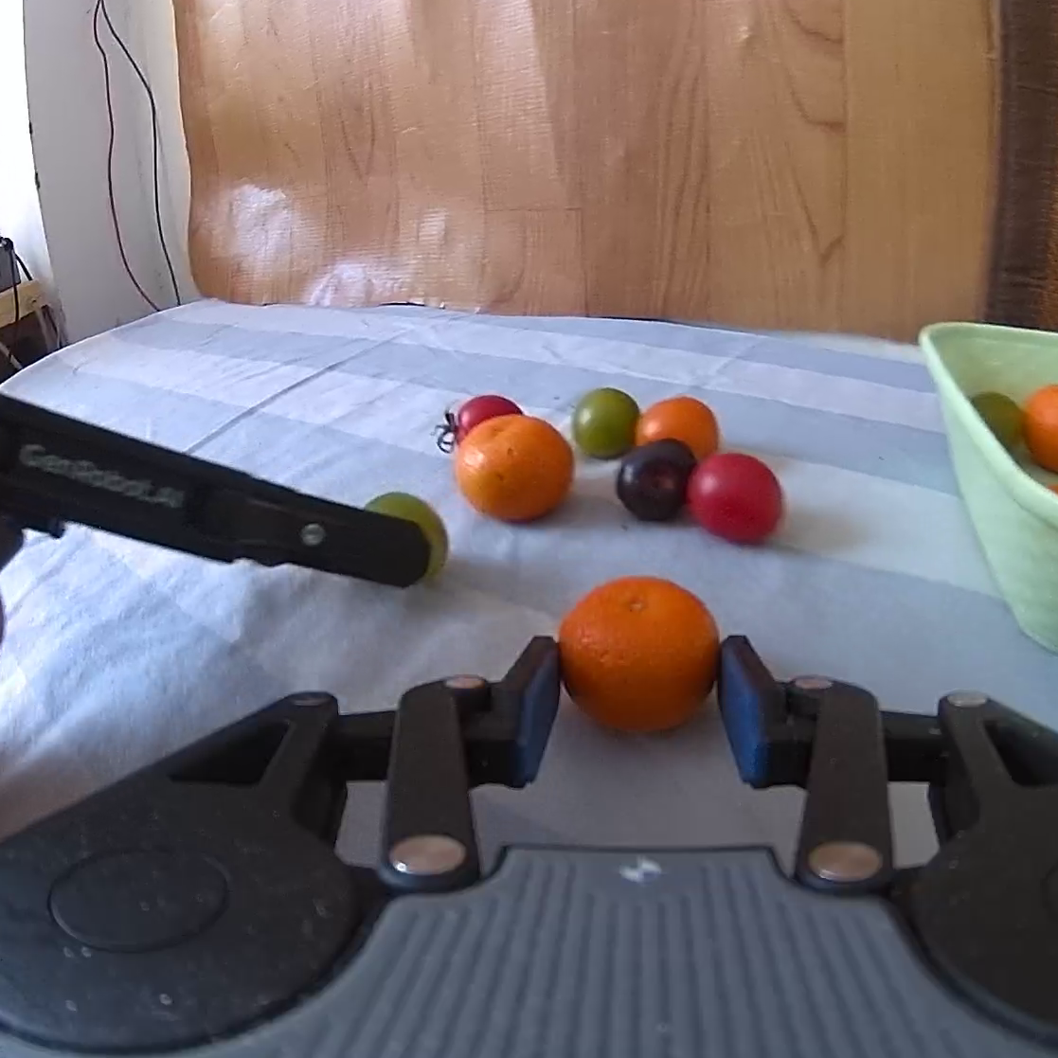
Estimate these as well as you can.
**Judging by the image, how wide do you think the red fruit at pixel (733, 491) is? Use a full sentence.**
The red fruit at pixel (733, 491) is roughly 0.030 m across.

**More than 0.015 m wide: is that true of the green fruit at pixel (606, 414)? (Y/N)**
Y

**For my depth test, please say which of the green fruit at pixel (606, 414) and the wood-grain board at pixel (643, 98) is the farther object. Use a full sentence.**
Of the green fruit at pixel (606, 414) and the wood-grain board at pixel (643, 98), the camera is farther from the wood-grain board.

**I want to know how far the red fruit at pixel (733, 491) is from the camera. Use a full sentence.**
The z-distance from the camera to the red fruit at pixel (733, 491) is 0.218 m.

